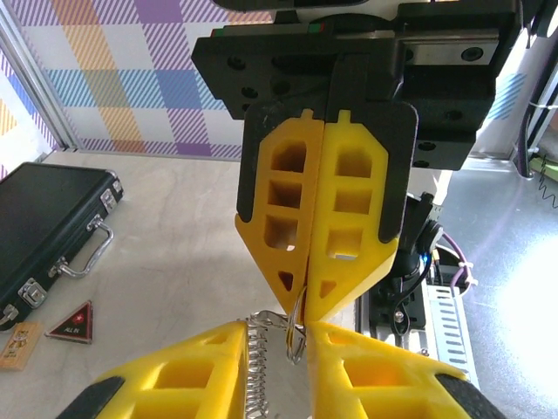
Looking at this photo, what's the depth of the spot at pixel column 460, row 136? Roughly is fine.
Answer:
The depth is 13 centimetres.
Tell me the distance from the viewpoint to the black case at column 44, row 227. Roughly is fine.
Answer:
Somewhere near 52 centimetres.
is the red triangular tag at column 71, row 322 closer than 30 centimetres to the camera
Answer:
no
